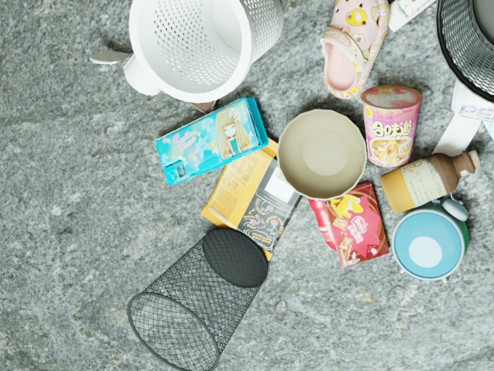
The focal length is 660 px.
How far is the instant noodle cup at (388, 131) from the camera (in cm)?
105.4
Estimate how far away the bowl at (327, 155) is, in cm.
111.4
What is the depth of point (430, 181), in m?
1.014
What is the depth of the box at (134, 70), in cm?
116.5
